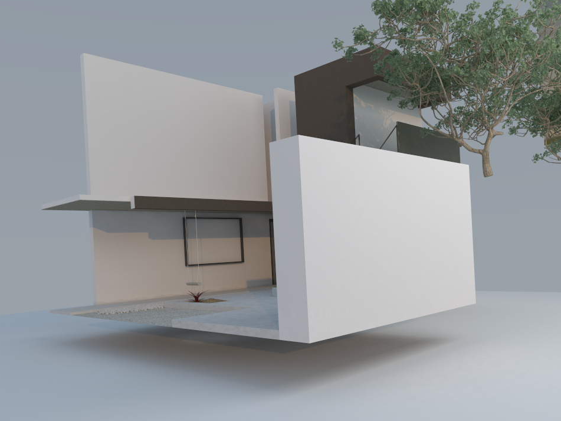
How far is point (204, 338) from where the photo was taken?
10590 millimetres

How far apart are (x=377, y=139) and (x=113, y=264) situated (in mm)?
7514

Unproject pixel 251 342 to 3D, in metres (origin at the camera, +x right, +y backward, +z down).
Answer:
(-0.55, -9.78, 2.51)

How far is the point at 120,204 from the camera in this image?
11122 mm

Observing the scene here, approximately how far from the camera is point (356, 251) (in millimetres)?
6524

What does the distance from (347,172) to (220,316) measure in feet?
9.86

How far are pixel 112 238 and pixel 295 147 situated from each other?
773cm

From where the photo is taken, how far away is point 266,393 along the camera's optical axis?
6.10 meters

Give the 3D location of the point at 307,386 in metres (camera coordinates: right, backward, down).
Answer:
(0.34, -6.32, 2.18)

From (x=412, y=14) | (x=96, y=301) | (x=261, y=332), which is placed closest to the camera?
(x=261, y=332)

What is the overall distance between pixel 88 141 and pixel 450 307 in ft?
28.9

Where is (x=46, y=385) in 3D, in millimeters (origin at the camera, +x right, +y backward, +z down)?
(-3263, -7130, 2437)

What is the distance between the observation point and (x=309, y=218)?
5.97 meters

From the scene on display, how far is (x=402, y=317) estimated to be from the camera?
713 centimetres

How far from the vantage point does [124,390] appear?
6657 mm

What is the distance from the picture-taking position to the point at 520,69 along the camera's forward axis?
1040 centimetres

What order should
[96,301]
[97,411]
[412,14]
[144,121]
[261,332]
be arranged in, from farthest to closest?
[144,121] > [96,301] > [412,14] > [261,332] > [97,411]

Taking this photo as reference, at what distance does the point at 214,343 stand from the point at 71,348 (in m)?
2.91

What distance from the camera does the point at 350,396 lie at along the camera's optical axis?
5.78 meters

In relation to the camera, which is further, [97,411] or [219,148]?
[219,148]

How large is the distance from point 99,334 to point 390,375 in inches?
306

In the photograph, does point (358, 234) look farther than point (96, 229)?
No

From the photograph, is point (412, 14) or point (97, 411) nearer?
point (97, 411)
